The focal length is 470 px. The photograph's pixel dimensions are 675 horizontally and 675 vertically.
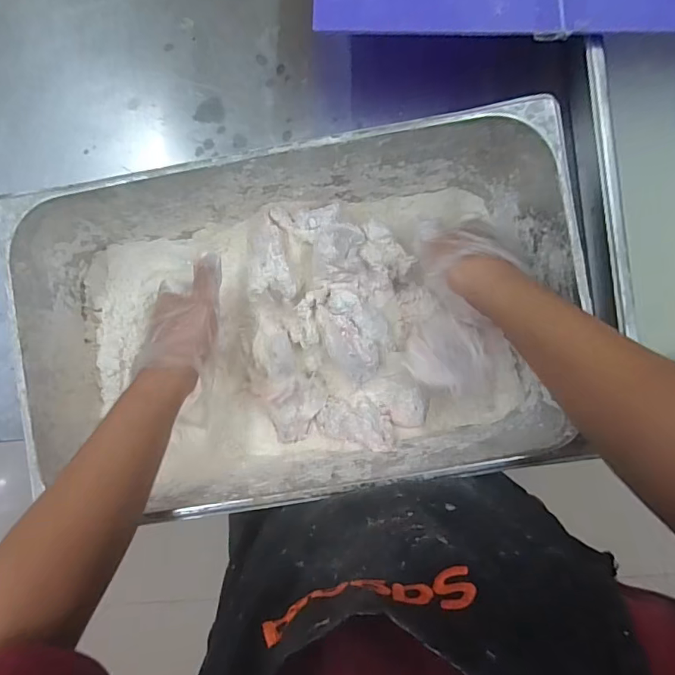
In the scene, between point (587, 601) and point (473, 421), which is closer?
point (587, 601)

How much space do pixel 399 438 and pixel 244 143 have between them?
0.402m

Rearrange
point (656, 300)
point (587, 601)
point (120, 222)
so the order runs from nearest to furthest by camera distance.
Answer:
point (587, 601) → point (120, 222) → point (656, 300)

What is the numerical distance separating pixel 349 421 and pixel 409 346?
0.105m

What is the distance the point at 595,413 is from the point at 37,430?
1.555 feet

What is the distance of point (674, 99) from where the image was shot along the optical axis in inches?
23.47

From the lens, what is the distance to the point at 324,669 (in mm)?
216

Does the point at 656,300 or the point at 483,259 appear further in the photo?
the point at 656,300

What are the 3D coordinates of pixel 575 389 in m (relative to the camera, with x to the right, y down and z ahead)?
(0.178, 0.041, 0.375)

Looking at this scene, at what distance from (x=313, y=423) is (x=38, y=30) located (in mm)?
599

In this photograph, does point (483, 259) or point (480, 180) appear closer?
point (483, 259)

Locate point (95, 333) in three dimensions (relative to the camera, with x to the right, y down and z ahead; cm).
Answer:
(-28.3, -0.3, 52.0)

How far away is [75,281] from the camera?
515 mm

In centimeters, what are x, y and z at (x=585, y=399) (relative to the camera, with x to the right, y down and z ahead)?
(18.3, 4.8, 37.0)

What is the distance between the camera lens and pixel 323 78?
0.587 meters

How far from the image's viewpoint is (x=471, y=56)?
59.4 centimetres

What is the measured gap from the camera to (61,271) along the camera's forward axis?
0.485 m

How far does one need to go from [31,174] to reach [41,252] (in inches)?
7.89

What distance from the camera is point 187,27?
1.934 feet

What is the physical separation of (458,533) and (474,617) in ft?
0.282

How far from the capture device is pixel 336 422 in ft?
1.726

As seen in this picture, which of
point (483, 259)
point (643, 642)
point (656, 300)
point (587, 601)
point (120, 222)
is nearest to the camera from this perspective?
point (643, 642)

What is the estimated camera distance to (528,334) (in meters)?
0.399
